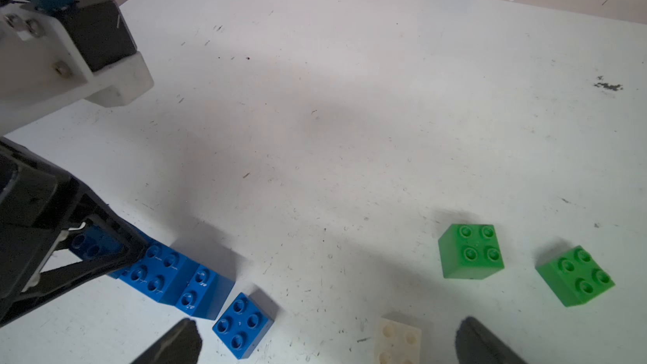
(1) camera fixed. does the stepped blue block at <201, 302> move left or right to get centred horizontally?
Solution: Right.
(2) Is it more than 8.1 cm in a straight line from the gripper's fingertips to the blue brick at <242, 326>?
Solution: Yes.
